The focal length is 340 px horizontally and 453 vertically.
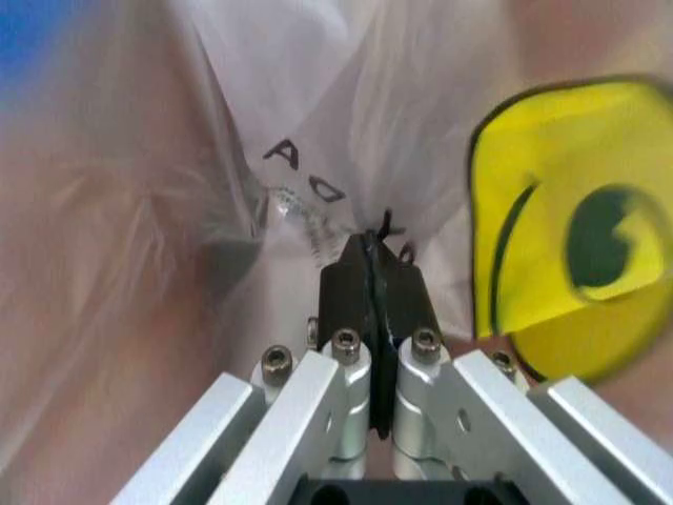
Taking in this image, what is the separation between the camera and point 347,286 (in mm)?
110
